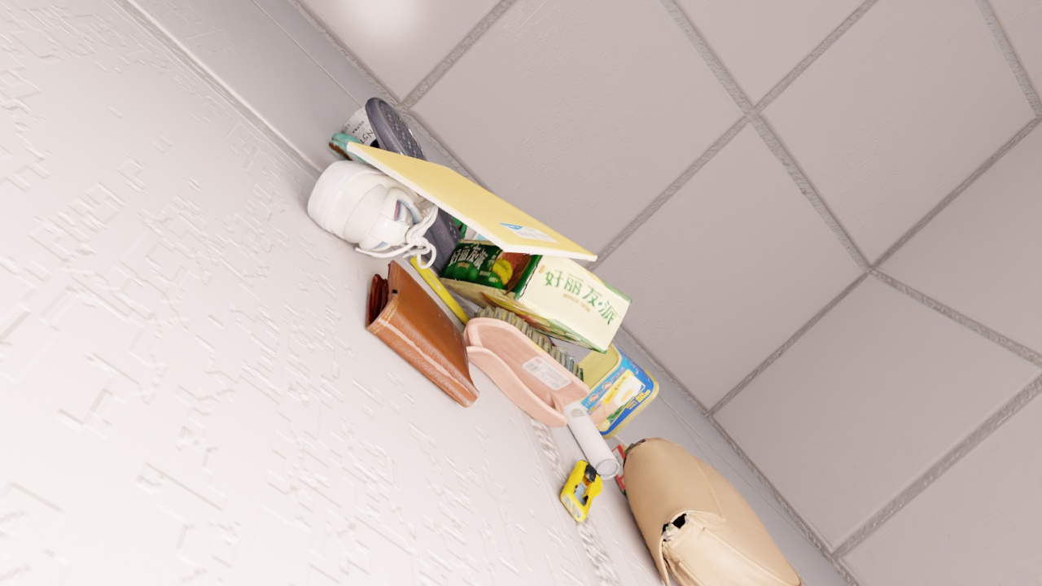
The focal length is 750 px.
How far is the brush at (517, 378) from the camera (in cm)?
73.8
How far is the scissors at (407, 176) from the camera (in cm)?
97.4
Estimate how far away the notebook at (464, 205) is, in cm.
68.0
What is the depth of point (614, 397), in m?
0.902
